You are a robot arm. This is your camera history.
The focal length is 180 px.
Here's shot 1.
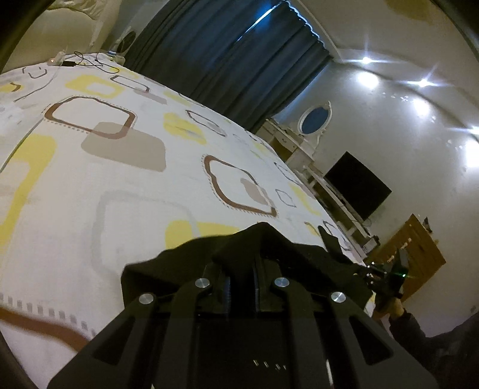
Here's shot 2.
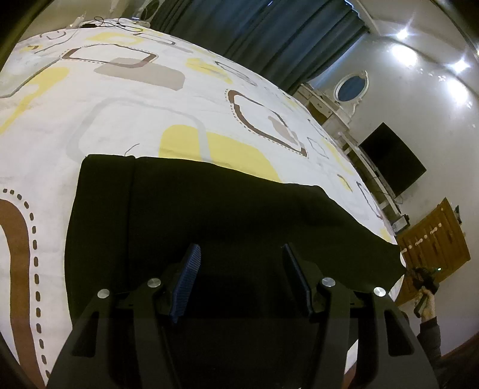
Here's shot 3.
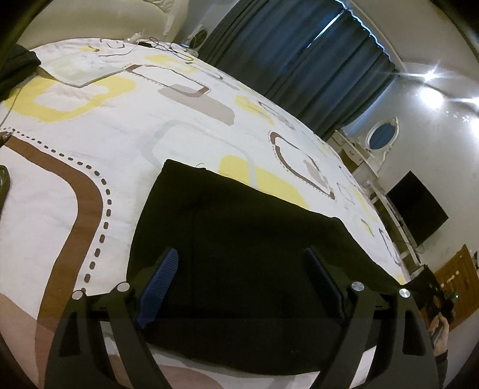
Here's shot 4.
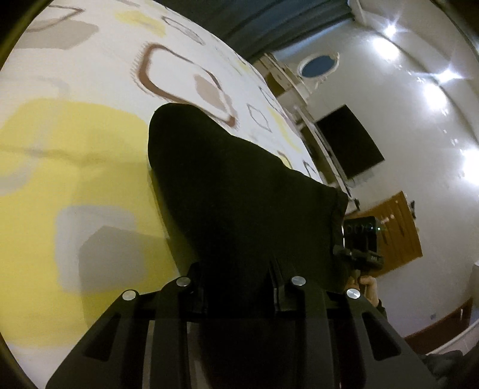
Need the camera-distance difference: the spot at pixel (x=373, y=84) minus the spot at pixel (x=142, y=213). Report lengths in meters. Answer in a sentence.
Along the optical axis, the spot at pixel (x=373, y=84) is offset behind the spot at pixel (x=142, y=213) by 1.51 meters.
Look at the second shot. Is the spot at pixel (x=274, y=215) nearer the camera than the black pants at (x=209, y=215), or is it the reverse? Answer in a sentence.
Weighing the spot at pixel (x=274, y=215) against the black pants at (x=209, y=215) for camera distance, the nearer is the black pants at (x=209, y=215).
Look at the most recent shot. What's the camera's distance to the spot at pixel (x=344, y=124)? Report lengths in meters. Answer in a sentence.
The camera depth at the spot at pixel (x=344, y=124) is 1.78 meters.
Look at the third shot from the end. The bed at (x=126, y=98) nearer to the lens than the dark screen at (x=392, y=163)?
Yes.
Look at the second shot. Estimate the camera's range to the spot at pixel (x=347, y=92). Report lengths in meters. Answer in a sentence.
From the lens, the spot at pixel (x=347, y=92) is about 2.29 meters away.
